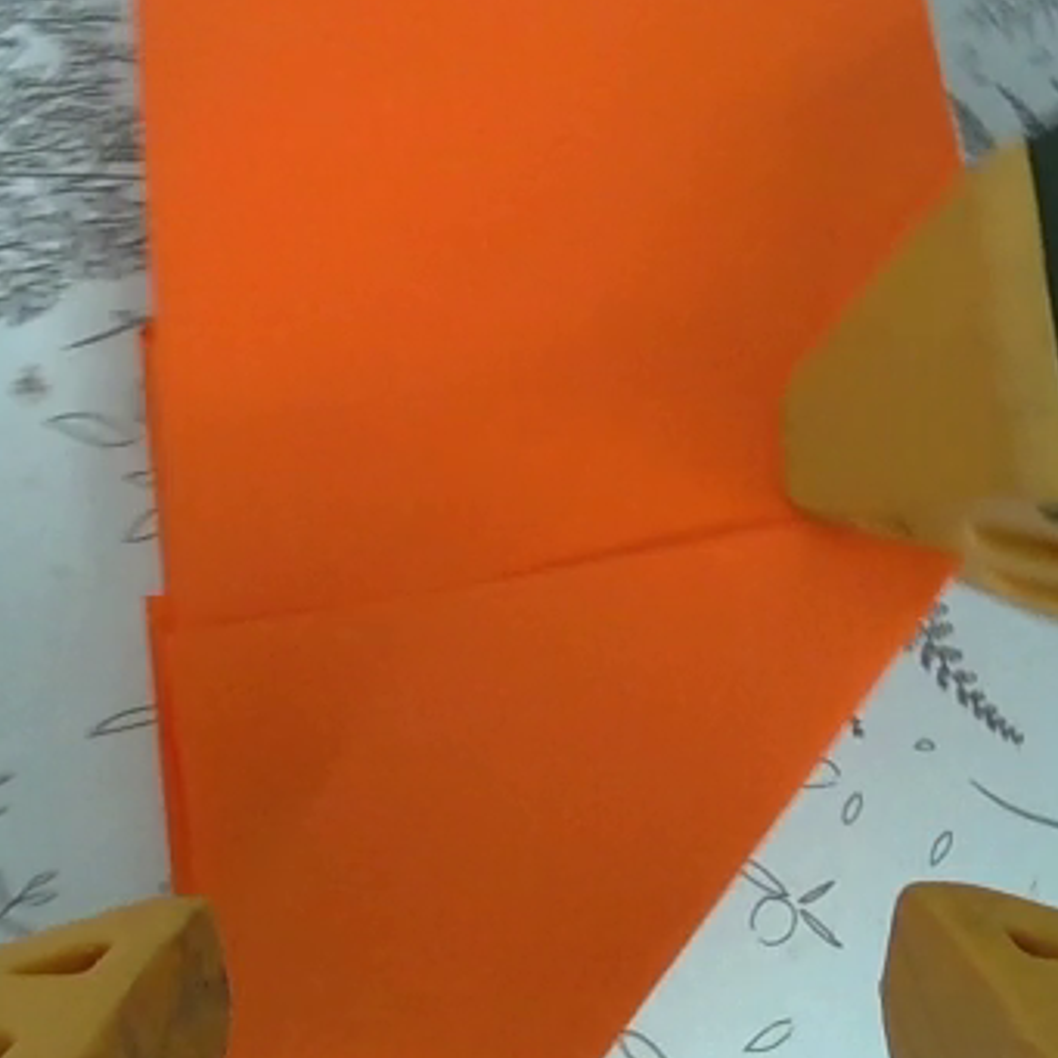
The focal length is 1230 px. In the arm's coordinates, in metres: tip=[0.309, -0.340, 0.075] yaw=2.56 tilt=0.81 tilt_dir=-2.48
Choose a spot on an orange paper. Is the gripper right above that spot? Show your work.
Orange paper: pixel (513, 373)
Going straight down, the gripper lands at: (431, 934)
Gap right in the image ≈ 0.009 m
Gap up in the image ≈ 0.065 m
Image right, in the arm's axes = (cos(yaw), sin(yaw)) = (cos(2.56), sin(2.56)) = (-0.836, 0.549)
Image up, in the arm's axes = (-sin(yaw), cos(yaw)) = (-0.549, -0.836)
Move = gap right × image right + gap up × image up = 0.009 × (-0.836, 0.549) + 0.065 × (-0.549, -0.836) = (-0.043, -0.049) m
Goal = tip + move = (0.309, -0.340) + (-0.043, -0.049) = (0.266, -0.389) m
Distance to move = √((-0.043)² + (-0.049)²) = 0.065 m
Lined up (within 0.02 m)? 0.065 ≥ 0.02, so no
